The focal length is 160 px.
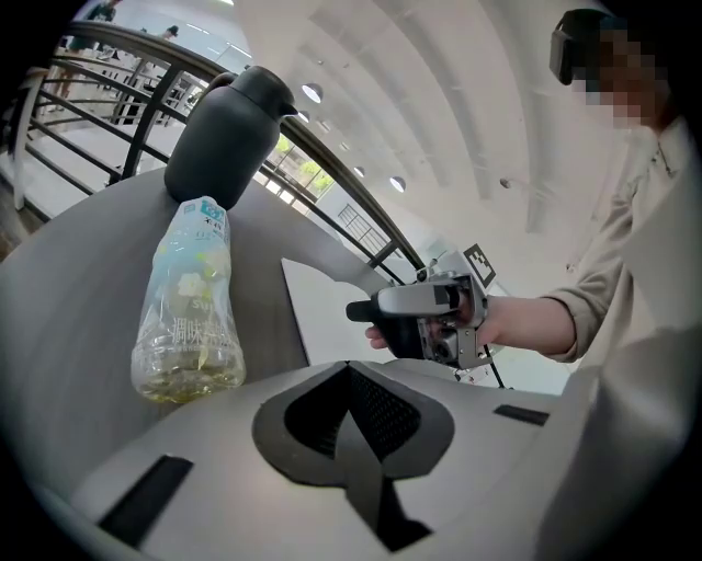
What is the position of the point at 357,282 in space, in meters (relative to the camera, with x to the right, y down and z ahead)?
(0.031, 0.005, 0.583)

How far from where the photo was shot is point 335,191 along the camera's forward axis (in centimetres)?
763.0

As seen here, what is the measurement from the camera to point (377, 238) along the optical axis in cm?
601.1

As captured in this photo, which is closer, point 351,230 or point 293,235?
point 293,235

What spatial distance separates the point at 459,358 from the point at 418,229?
17.878ft

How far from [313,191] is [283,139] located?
284.2 cm

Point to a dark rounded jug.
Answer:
(225, 132)

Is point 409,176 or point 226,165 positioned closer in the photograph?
point 226,165

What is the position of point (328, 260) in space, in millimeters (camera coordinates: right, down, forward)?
(-62, -65, 513)

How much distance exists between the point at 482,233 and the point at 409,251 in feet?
12.568

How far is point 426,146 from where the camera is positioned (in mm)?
3517

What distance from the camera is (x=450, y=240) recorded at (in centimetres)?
401.4

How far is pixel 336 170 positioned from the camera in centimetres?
64.3

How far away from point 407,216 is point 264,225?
19.223 feet

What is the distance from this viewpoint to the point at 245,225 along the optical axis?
28.6 centimetres

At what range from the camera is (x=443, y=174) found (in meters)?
4.008

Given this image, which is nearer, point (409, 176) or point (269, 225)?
point (269, 225)

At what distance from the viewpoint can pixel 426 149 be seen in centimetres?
363.9

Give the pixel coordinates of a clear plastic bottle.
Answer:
(188, 319)
